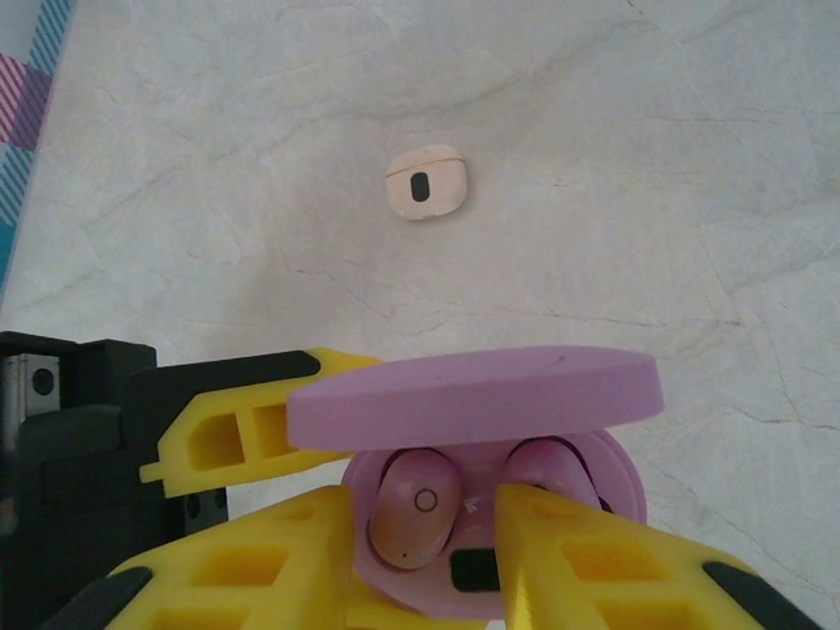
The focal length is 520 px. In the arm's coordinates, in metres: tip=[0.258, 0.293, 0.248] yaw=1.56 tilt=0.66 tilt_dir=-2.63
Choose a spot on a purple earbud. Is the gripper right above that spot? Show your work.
Purple earbud: at (418, 509)
Where the gripper would land: (422, 511)
Offset right in the image ≈ -0.001 m
Offset up in the image ≈ 0.001 m
Image right, in the arm's axes = (cos(yaw), sin(yaw)) = (cos(1.56), sin(1.56)) = (0.011, 1.000)
Image up, in the arm's axes = (-sin(yaw), cos(yaw)) = (-1.000, 0.011)
Move = offset right · image right + offset up · image up = -0.001 · (0.011, 1.000) + 0.001 · (-1.000, 0.011) = (-0.001, -0.001) m
New position = tip + move = (0.258, 0.293) + (-0.001, -0.001) = (0.257, 0.292) m
Distance to move = √((-0.001)² + (-0.001)²) = 0.001 m
Lined up (within 0.02 m)? 0.001 < 0.02, so yes
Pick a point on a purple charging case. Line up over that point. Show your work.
Purple charging case: at (473, 394)
Where the gripper would land: (422, 511)
Offset right in the image ≈ 0.016 m
Offset up in the image ≈ 0.022 m
Image right, in the arm's axes = (cos(yaw), sin(yaw)) = (cos(1.56), sin(1.56)) = (0.011, 1.000)
Image up, in the arm's axes = (-sin(yaw), cos(yaw)) = (-1.000, 0.011)
Move = offset right · image right + offset up · image up = 0.016 · (0.011, 1.000) + 0.022 · (-1.000, 0.011) = (-0.022, 0.016) m
New position = tip + move = (0.258, 0.293) + (-0.022, 0.016) = (0.236, 0.309) m
Distance to move = √((-0.022)² + 0.016²) = 0.027 m
Already lined up (within 0.02 m)? 0.027 ≥ 0.02, so no
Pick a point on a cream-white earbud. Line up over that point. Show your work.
Cream-white earbud: at (427, 180)
Where the gripper would land: (422, 511)
Offset right in the image ≈ -0.074 m
Offset up in the image ≈ 0.144 m
Image right, in the arm's axes = (cos(yaw), sin(yaw)) = (cos(1.56), sin(1.56)) = (0.011, 1.000)
Image up, in the arm's axes = (-sin(yaw), cos(yaw)) = (-1.000, 0.011)
Move = offset right · image right + offset up · image up = -0.074 · (0.011, 1.000) + 0.144 · (-1.000, 0.011) = (-0.145, -0.072) m
New position = tip + move = (0.258, 0.293) + (-0.145, -0.072) = (0.113, 0.221) m
Distance to move = √((-0.145)² + (-0.072)²) = 0.162 m
Already lined up (within 0.02 m)? 0.162 ≥ 0.02, so no
